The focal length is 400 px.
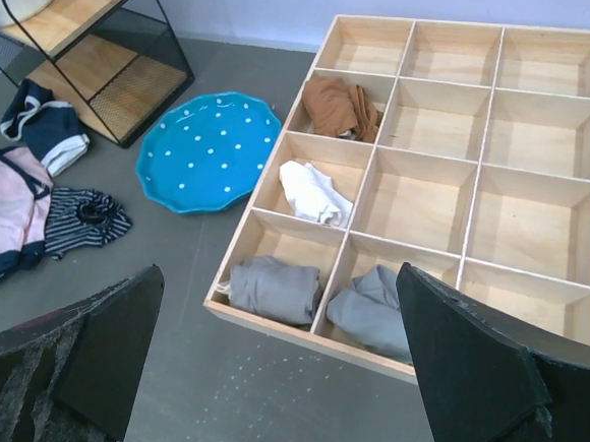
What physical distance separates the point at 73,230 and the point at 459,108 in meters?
0.509

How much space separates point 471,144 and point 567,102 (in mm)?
105

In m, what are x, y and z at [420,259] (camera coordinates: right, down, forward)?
(0.124, 0.038, 0.395)

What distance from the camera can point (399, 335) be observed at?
1.152 feet

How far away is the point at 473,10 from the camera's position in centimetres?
51.4

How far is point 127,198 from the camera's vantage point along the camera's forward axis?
20.87 inches

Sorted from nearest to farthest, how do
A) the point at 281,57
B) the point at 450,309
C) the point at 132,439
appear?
1. the point at 450,309
2. the point at 132,439
3. the point at 281,57

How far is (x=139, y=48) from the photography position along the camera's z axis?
666 mm

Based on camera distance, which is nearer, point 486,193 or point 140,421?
point 140,421

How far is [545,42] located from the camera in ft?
1.639

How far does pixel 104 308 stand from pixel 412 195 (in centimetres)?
40.3

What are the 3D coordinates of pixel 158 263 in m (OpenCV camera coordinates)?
(-0.163, 0.051, 0.474)

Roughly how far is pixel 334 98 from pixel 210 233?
0.220 m

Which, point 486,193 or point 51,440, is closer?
point 51,440

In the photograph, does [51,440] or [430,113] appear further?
[430,113]

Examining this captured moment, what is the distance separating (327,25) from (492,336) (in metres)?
0.611

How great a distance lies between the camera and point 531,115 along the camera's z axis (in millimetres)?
465

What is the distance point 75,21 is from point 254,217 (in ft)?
1.017

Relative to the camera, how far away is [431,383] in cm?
11.7

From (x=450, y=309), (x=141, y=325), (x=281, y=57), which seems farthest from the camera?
(x=281, y=57)

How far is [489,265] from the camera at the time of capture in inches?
14.28

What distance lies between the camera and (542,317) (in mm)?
372

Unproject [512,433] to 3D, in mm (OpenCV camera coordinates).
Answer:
(42, 41, 76)
